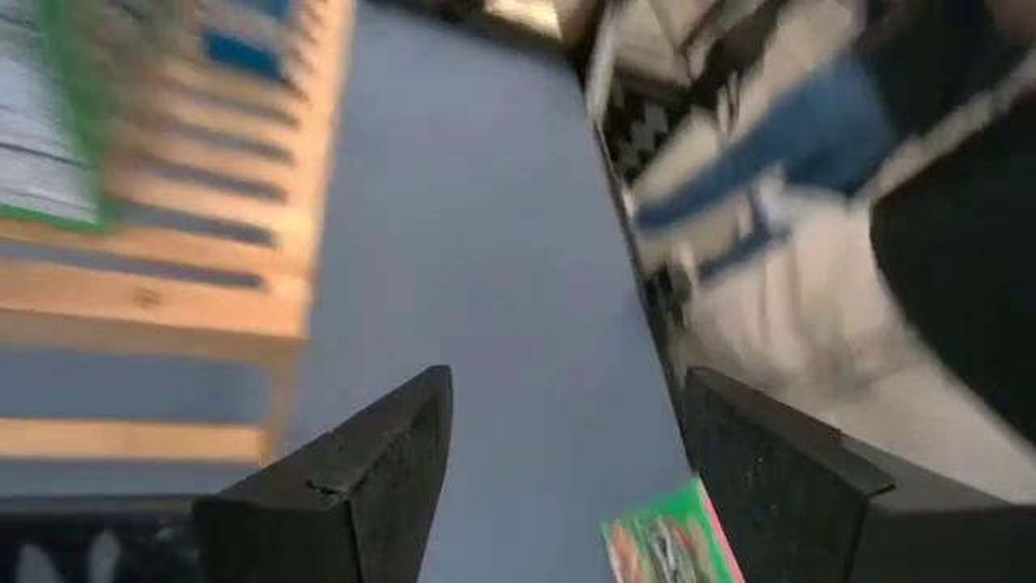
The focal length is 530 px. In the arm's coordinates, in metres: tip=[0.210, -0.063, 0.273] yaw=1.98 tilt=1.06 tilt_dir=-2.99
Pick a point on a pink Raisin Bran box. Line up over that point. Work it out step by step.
Pink Raisin Bran box: pixel (667, 541)
Going straight down, the gripper lands: below the image
Error right in the image ≈ 0.180 m
Error up in the image ≈ 0.028 m
Image right, in the arm's axes = (cos(yaw), sin(yaw)) = (cos(1.98), sin(1.98)) = (-0.398, 0.917)
Image up, in the arm's axes = (-sin(yaw), cos(yaw)) = (-0.917, -0.398)
Move = error right · image right + error up · image up = 0.180 · (-0.398, 0.917) + 0.028 · (-0.917, -0.398) = (-0.097, 0.154) m
New position = tip + move = (0.210, -0.063) + (-0.097, 0.154) = (0.113, 0.091) m
Distance to move = √((-0.097)² + 0.154²) = 0.182 m
Lined up before moving (within 0.02 m)? 0.182 ≥ 0.02, so no
